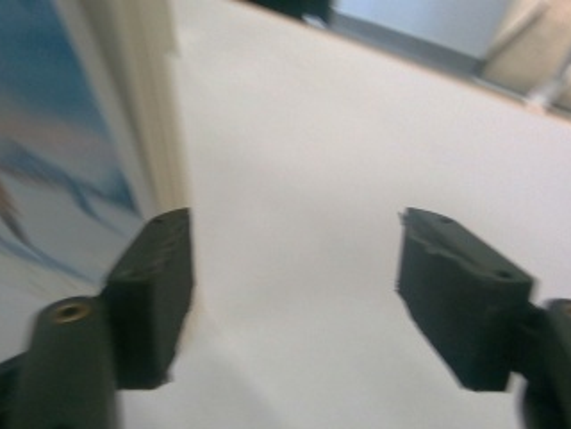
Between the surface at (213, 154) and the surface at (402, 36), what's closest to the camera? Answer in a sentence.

It's the surface at (213, 154).

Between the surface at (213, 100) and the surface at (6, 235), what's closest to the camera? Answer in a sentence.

It's the surface at (6, 235).

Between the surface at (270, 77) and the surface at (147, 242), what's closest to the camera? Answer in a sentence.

It's the surface at (147, 242).

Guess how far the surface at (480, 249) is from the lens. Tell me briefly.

Around 3.2 inches.

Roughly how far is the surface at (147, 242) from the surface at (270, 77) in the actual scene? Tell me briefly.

12.9 inches

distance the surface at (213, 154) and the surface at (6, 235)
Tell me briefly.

approx 6.0 inches

